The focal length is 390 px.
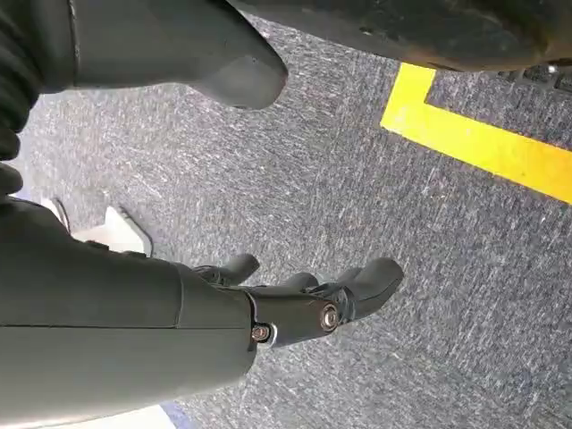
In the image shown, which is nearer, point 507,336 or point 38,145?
point 507,336

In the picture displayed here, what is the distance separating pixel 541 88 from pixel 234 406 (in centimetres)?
102.2

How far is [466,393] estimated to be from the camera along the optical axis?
0.64 metres

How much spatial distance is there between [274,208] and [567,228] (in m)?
0.57

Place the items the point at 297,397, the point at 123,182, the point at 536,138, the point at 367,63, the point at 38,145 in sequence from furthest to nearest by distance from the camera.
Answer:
the point at 38,145
the point at 123,182
the point at 297,397
the point at 367,63
the point at 536,138

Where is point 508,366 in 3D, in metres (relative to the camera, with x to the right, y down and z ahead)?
(0.348, 0.239, 0.590)

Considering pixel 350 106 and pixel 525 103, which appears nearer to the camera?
pixel 525 103

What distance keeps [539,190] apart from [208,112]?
2.615 ft

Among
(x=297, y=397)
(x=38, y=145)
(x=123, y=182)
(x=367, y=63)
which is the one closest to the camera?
(x=367, y=63)

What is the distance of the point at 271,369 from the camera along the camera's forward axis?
0.96 meters

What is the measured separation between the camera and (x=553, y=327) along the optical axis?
21.37 inches

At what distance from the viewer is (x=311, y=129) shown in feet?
2.66

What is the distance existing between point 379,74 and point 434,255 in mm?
335

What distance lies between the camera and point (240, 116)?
95.8cm

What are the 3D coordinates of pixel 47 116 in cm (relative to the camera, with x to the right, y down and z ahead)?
(-116.3, -47.8, 190.6)

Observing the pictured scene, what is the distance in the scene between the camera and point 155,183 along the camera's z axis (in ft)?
4.17

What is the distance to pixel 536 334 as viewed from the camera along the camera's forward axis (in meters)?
0.56

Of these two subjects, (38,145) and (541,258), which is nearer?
(541,258)

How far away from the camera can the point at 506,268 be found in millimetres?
578

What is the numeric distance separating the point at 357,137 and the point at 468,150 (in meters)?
0.21

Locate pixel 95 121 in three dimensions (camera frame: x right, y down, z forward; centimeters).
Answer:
(-75.3, -36.9, 154.0)

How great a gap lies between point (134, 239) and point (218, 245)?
0.46 m

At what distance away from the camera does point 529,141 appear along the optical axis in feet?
1.78
